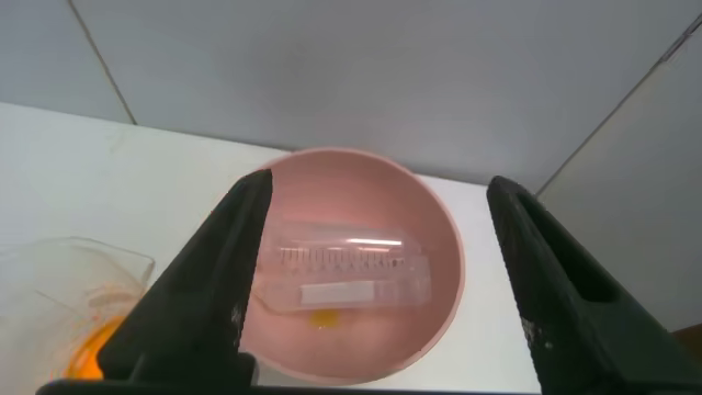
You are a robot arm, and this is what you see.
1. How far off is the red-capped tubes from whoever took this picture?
no red-capped tubes in this image
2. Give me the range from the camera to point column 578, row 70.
24.3cm
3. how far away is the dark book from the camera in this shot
not in this picture
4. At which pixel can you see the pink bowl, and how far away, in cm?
column 439, row 235, 23.4cm
